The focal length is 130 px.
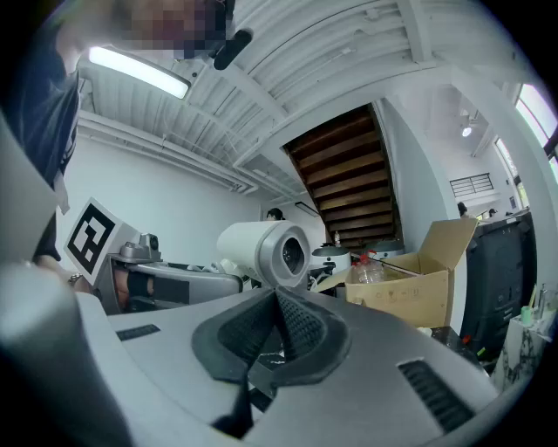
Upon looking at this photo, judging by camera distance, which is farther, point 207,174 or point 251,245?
point 207,174

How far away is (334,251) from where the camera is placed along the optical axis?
5.183 ft

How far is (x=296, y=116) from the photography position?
1194 millimetres

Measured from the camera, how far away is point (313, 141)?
60.98 inches

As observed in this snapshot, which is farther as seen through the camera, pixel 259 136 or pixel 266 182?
pixel 266 182

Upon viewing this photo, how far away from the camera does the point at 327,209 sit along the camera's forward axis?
221.7 centimetres

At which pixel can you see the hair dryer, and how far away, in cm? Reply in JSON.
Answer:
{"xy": [267, 251], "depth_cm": 11.0}

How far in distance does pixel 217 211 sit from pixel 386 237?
317.5 cm

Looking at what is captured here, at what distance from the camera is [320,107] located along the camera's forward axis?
1.07 meters

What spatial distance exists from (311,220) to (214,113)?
158.66 inches

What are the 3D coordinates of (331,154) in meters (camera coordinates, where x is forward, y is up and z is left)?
(1.584, 0.896, -0.705)

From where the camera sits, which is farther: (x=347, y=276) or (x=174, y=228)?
(x=174, y=228)

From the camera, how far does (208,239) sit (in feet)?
6.78

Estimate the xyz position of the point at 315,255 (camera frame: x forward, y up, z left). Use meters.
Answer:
(1.683, -0.453, -0.479)

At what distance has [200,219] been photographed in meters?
2.01

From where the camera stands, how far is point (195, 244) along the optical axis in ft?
6.20

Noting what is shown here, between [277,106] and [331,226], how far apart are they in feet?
7.21

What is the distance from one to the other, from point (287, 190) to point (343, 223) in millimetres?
1366
